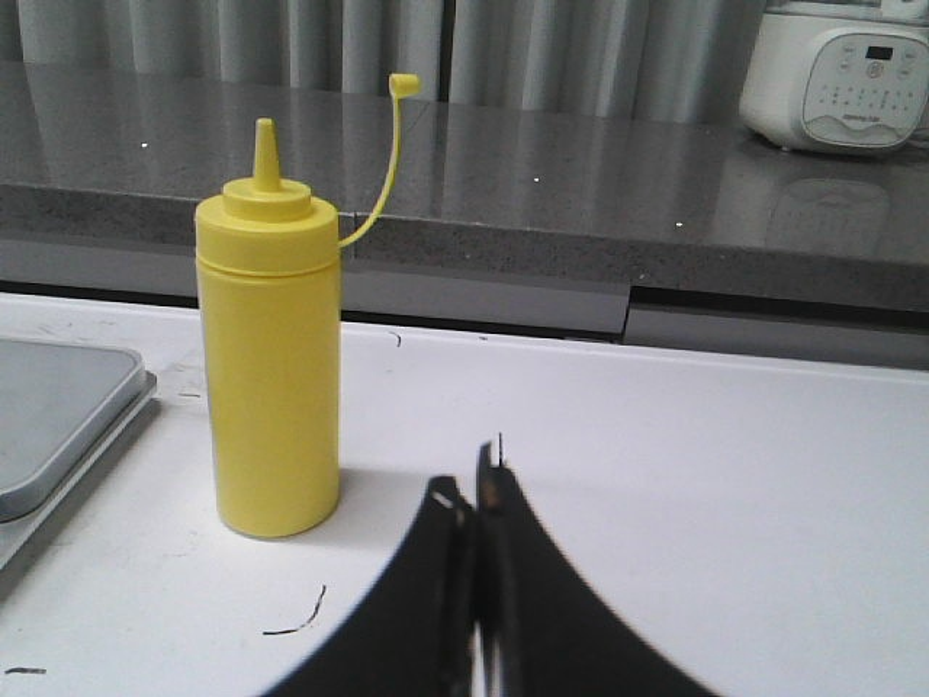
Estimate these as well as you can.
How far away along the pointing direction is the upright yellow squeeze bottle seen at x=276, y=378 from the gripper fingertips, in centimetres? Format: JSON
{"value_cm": 19.7}
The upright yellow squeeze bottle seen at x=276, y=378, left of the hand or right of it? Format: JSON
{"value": "left"}
